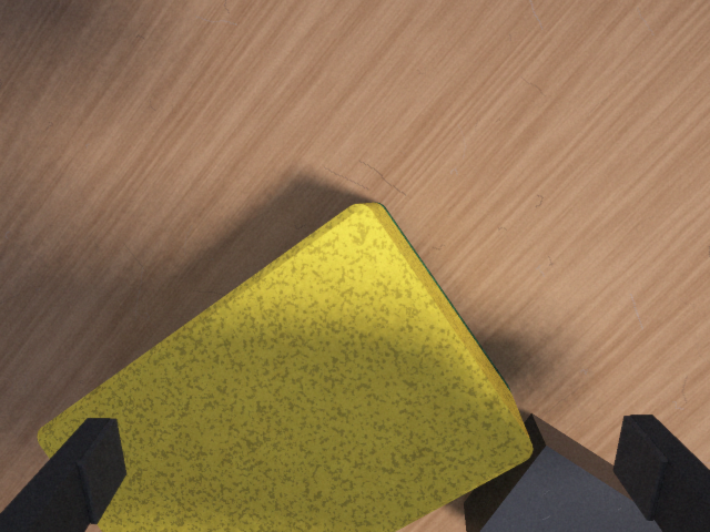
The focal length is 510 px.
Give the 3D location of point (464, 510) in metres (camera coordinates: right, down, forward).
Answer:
(0.034, 0.077, 0.159)

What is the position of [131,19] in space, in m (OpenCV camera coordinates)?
(-0.070, -0.077, 0.158)

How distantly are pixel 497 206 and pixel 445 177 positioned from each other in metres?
0.02

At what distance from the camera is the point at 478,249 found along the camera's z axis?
152 millimetres

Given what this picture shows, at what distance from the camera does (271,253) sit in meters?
0.16

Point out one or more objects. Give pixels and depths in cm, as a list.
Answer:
- sponge [308, 399]: 12.4 cm

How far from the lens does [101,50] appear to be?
161 millimetres

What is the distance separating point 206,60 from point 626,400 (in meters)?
0.16

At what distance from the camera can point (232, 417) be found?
12.7cm

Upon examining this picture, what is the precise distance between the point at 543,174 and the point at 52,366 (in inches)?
6.93

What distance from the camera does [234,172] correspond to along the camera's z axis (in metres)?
0.16

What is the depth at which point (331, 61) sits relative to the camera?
0.15 metres

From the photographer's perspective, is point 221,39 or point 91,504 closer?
point 91,504

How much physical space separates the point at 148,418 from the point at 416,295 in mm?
77

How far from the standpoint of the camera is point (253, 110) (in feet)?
0.51

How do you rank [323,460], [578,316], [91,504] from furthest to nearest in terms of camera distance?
1. [578,316]
2. [323,460]
3. [91,504]

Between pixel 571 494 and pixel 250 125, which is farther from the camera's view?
pixel 250 125

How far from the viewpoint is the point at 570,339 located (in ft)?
0.50
